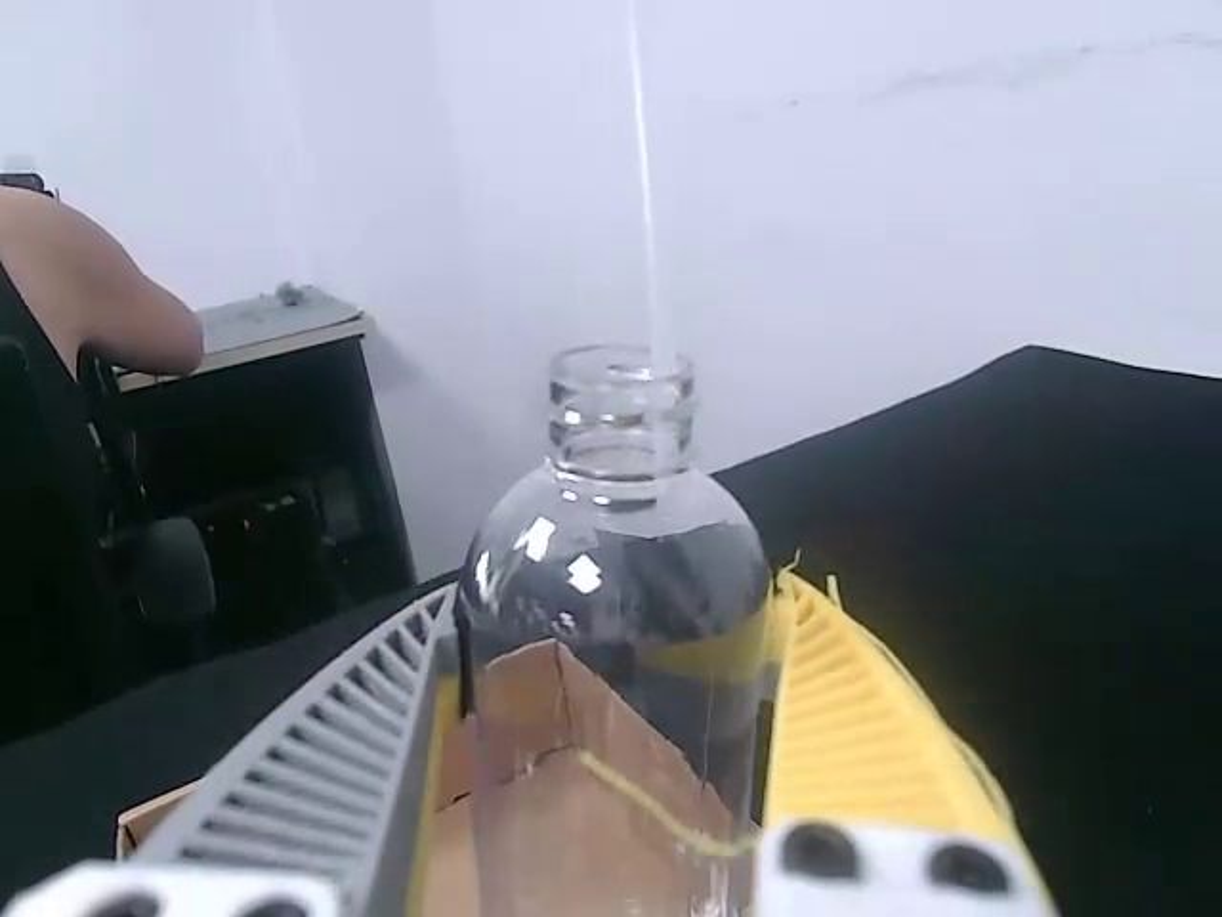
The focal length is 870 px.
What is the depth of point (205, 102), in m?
1.487
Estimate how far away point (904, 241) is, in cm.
78.5
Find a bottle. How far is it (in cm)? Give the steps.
Position in the image: (617, 554)
Endpoints: (463, 631), (764, 631)
Size in pixels = 764 − 463 = 301 px
Real size ≈ 4.0 cm
Distance = focal length × real size / size in pixels = 870 × 4.0 / 301 = 11.6 cm
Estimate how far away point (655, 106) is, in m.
0.997
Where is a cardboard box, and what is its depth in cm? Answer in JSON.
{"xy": [604, 826], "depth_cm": 11.4}
